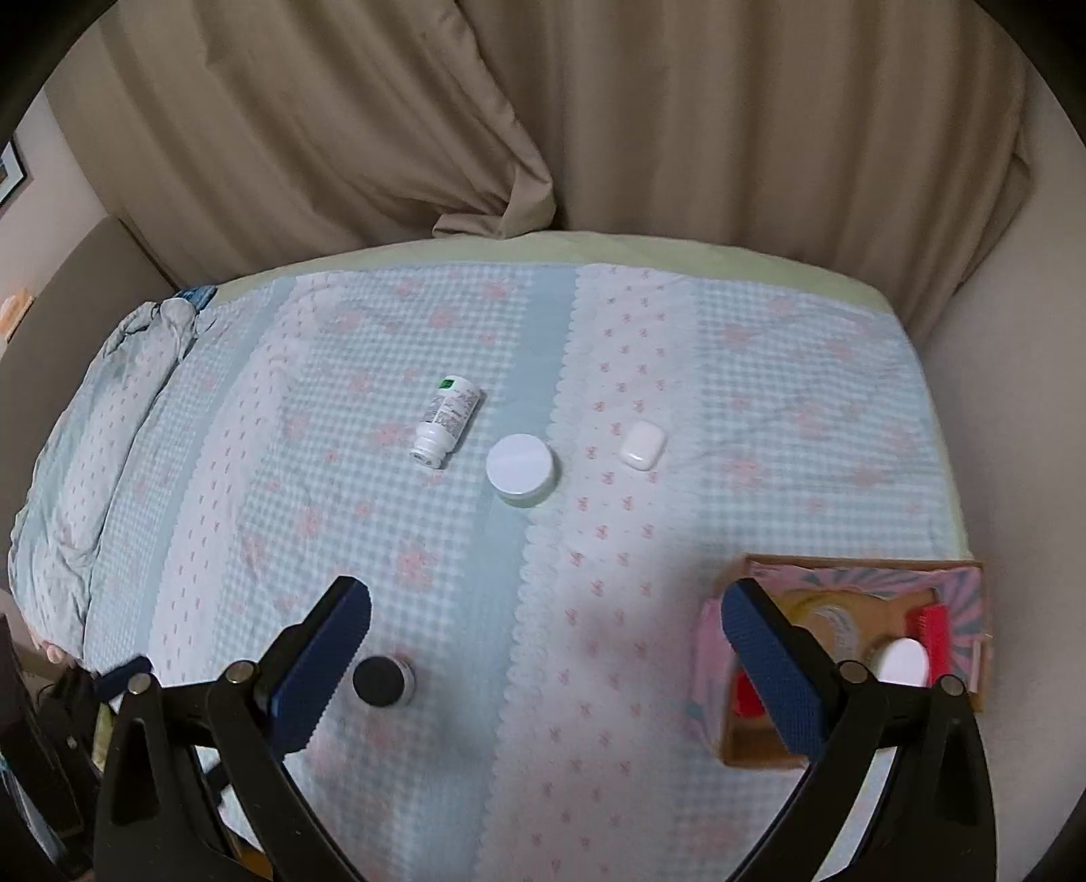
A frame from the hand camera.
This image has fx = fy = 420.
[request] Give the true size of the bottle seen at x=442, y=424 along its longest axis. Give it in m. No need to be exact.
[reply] 0.11 metres.
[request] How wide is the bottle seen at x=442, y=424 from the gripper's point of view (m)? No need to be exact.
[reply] 0.05 metres.
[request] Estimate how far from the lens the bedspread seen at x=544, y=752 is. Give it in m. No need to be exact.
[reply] 0.33 metres.
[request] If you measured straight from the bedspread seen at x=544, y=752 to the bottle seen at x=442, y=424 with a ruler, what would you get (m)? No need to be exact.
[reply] 0.36 metres.
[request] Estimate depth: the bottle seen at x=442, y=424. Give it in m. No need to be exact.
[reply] 0.46 metres.
